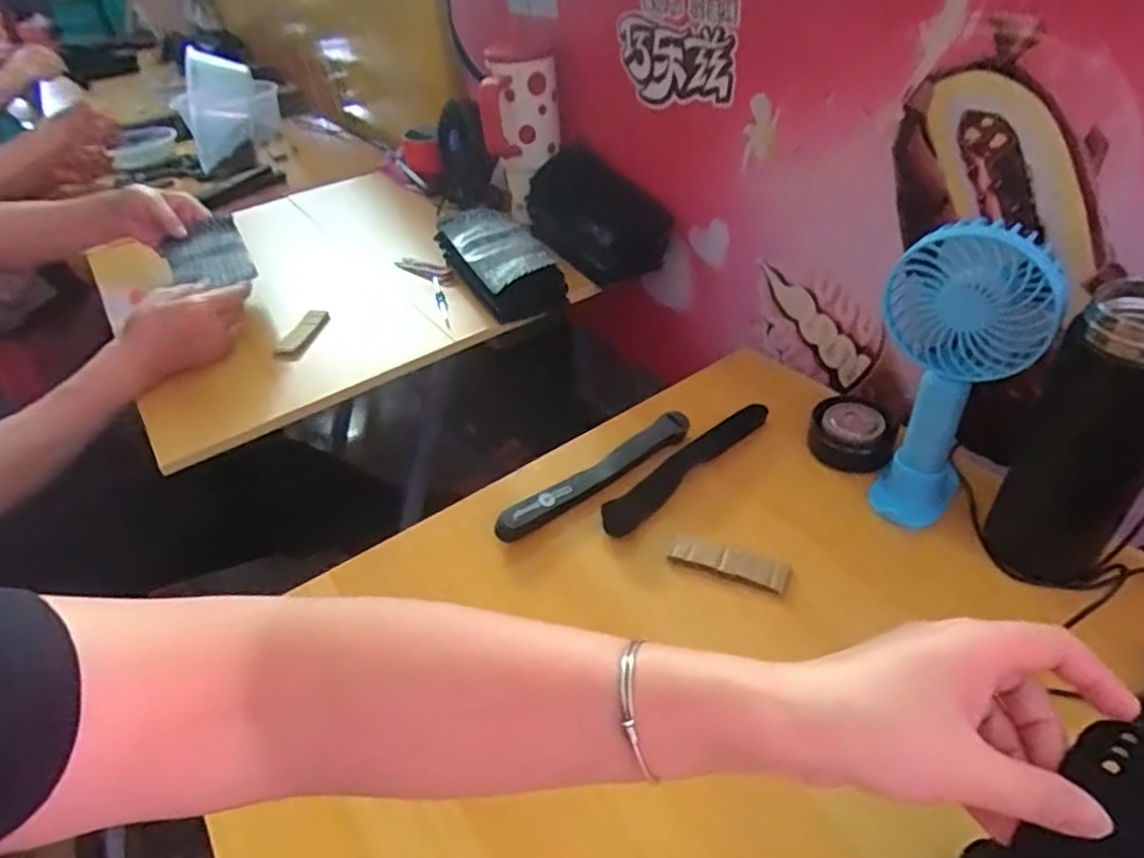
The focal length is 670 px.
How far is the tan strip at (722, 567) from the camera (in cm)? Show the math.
Opposite edges: (672, 545), (788, 582)
Real size ≈ 8.9 cm
Size in pixels = √((788 − 672)² + (582 − 545)²) = 122 px
Depth = focal length × real size ÷ size in pixels = 670 × 8.9 ÷ 122 = 48.9 cm
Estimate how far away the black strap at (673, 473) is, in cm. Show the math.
Opposite edges: (603, 529), (766, 406)
Real size ≈ 17.2 cm
Size in pixels = √((766 − 603)² + (529 − 406)²) = 204 px
Depth = focal length × real size ÷ size in pixels = 670 × 17.2 ÷ 204 = 56.5 cm
